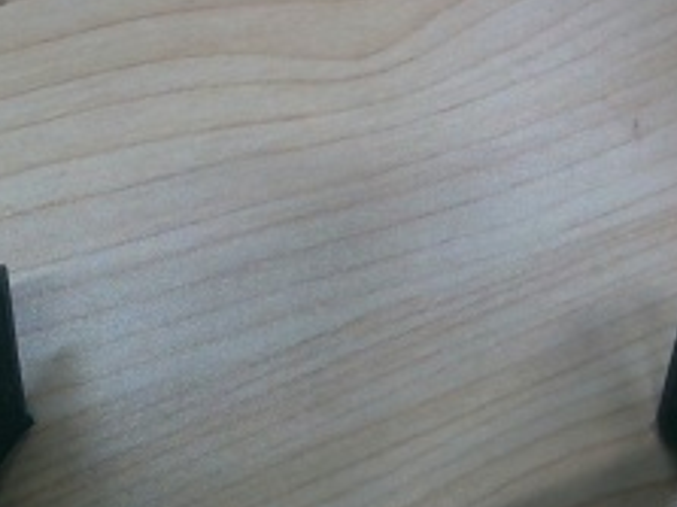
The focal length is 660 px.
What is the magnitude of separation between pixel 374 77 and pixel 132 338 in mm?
65

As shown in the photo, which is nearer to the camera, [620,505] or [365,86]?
[620,505]

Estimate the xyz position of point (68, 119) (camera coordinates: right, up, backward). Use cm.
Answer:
(-4.9, 2.4, -11.5)

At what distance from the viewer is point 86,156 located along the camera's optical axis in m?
0.112

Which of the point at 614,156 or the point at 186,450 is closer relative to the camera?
the point at 186,450

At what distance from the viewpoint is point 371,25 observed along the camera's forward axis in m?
0.131

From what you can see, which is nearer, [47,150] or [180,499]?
[180,499]

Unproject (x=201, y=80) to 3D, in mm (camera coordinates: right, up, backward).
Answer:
(-26, 32, -121)

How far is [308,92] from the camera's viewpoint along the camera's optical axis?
122 mm

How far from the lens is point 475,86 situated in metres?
0.126

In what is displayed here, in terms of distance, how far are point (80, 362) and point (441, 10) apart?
95 millimetres

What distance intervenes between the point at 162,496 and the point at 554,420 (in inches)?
2.26

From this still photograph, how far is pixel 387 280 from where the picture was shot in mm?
106

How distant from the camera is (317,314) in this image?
4.05 inches

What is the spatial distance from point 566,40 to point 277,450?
96 mm

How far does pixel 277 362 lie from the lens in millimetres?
99

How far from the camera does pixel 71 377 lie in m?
0.095

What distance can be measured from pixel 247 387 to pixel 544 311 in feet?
0.157

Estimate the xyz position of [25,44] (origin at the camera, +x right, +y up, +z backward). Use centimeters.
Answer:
(-6.0, 4.0, -12.2)

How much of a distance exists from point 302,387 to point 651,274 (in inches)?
2.35

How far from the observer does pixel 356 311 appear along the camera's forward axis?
10.4 cm
